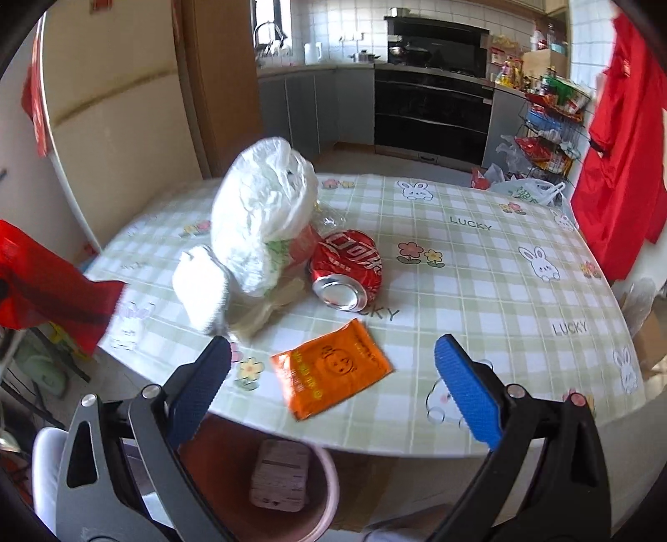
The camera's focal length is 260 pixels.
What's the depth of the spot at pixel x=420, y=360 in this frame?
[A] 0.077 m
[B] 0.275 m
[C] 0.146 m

[B] 0.275 m

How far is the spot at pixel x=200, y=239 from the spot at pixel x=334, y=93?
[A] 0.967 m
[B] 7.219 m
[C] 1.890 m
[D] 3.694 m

[C] 1.890 m

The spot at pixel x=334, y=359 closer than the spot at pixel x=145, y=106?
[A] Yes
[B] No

[A] Yes

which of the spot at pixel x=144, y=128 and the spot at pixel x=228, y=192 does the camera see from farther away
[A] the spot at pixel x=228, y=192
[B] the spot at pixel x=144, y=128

[B] the spot at pixel x=144, y=128

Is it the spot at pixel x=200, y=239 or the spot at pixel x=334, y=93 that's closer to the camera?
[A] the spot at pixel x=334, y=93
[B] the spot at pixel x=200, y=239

[B] the spot at pixel x=200, y=239

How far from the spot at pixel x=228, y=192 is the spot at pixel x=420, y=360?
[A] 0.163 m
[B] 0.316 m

[B] 0.316 m

